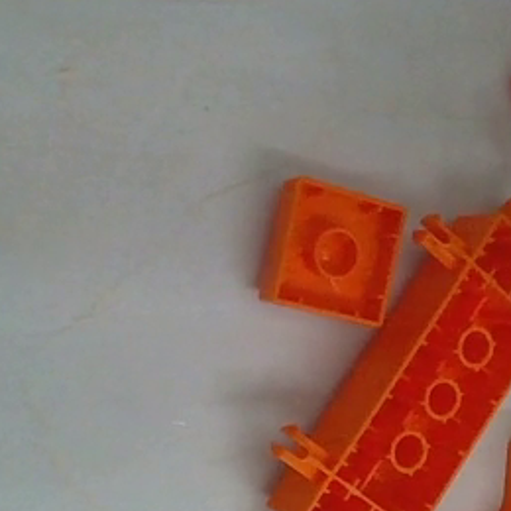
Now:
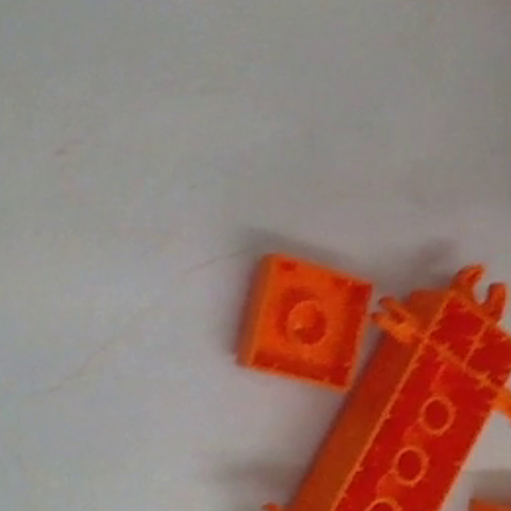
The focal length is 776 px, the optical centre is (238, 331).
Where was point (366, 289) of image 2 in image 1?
[399, 216]
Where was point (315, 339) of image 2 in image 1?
[344, 270]
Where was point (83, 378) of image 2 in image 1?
[94, 317]
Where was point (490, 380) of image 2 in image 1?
out of view
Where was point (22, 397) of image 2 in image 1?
[29, 340]
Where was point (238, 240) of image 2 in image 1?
[258, 165]
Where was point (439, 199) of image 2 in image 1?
[474, 117]
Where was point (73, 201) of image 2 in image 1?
[77, 124]
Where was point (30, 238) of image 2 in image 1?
[31, 166]
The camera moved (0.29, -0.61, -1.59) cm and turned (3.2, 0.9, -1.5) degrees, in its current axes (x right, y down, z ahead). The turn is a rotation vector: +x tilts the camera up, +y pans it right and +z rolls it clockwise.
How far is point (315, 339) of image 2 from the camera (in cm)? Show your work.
Match in image 1: (344, 270)
Lens distortion: small
With the camera's turn undone = (344, 270) rotated by (-3.2, -0.9, 1.5) degrees = (332, 316)
Disparity in y = 316 - 339 = -23 px
Pixels from centre = 316 - 331 = -15 px
Depth = (focal length · move down - pixels from centre · move ahead) / disparity = (776 · (-0.61) - (-15) · (-1.59)) / (-23) = (-473.36 - 23.85) / (-23) = -497.21 / (-23) = 21.6 cm
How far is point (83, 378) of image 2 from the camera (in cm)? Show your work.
Match in image 1: (94, 317)
Lens distortion: small
With the camera's turn undone = (94, 317) rotated by (-3.2, -0.9, 1.5) degrees = (81, 356)
Disparity in y = 356 - 378 = -22 px
Pixels from centre = 356 - 331 = 25 px
Depth = (focal length · move down - pixels from centre · move ahead) / disparity = (776 · (-0.61) - 25 · (-1.59)) / (-22) = (-473.36 - (-39.75)) / (-22) = -433.61 / (-22) = 19.7 cm
